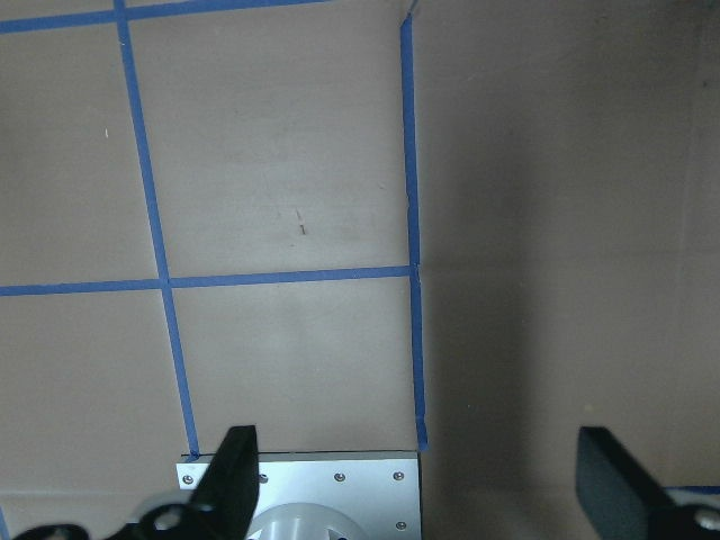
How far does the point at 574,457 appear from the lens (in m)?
0.514

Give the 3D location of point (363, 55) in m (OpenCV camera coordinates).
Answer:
(-0.001, -0.177, 0.432)

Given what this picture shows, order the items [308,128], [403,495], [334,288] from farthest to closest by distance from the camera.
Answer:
[403,495] → [334,288] → [308,128]

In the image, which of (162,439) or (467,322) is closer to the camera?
(467,322)

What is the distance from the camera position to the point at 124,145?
0.460 meters

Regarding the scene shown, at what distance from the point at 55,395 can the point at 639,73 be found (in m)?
0.619

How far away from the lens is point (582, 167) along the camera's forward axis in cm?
44.6

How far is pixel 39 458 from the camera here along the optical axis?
1.786ft

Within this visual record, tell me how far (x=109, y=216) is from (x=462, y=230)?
1.055 ft

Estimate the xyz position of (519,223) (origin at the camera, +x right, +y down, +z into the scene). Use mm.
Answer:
(136, -40, 461)

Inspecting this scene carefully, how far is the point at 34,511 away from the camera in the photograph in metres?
0.561

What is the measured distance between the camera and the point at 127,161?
46.3 centimetres

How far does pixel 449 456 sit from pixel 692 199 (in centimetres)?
32.5

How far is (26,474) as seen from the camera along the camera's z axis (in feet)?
1.805

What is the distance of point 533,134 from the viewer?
1.448 feet

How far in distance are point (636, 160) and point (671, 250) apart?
0.088m

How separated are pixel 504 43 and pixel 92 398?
510 millimetres

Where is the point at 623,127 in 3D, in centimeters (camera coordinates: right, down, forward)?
(21.8, -11.9, 43.7)

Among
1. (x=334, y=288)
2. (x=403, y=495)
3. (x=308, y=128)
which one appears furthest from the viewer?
(x=403, y=495)

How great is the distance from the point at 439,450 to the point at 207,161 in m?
0.354

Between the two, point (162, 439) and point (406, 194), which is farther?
point (162, 439)

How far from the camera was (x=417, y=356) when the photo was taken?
0.496m

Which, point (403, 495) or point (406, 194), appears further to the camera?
point (403, 495)
